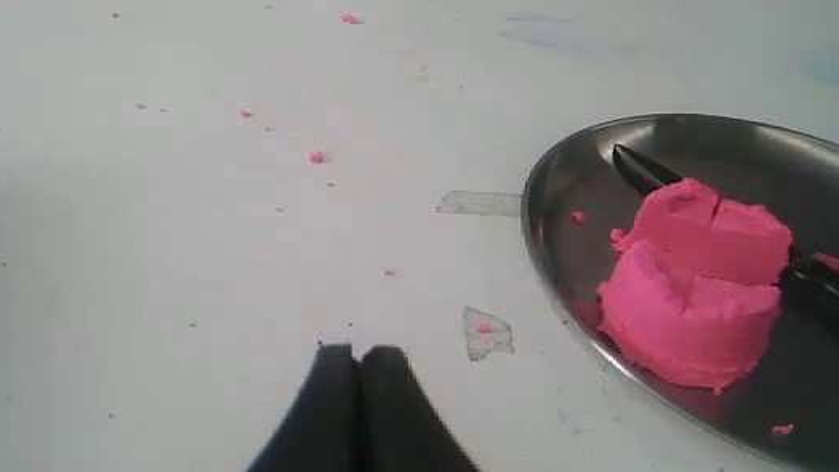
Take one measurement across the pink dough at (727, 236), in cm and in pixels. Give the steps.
True size ≈ 6.8 cm
Opposite edges: (639, 209), (786, 254)
Size in the image = √((786 - 639)² + (254 - 209)²) = 154 px
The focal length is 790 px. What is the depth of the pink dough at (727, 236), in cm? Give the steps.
Depth = focal length × true size / size in the image = 790 × 6.8 / 154 = 34.9 cm
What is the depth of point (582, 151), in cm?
44.8
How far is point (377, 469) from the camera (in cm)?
8.4
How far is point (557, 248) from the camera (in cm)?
38.8
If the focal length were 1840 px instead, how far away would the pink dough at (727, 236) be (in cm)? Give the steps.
Depth = focal length × true size / size in the image = 1840 × 6.8 / 154 = 81.2 cm
